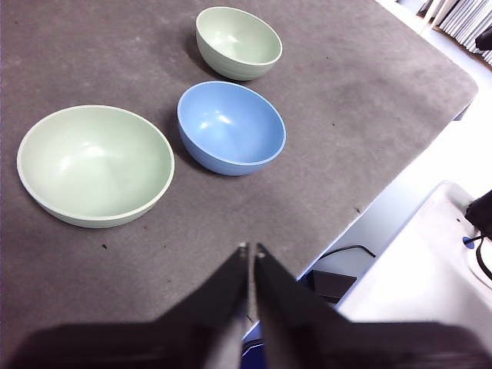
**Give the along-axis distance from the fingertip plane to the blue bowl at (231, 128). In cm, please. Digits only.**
36.2

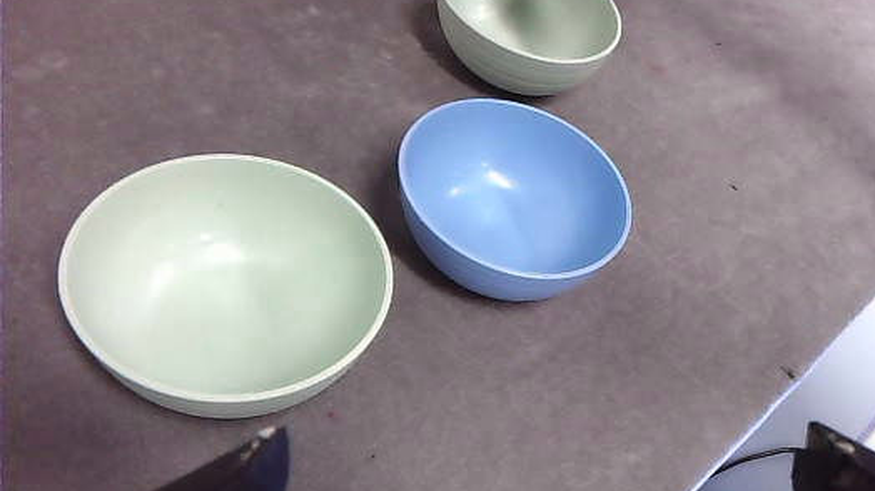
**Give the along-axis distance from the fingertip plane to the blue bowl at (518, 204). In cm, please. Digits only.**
36.0

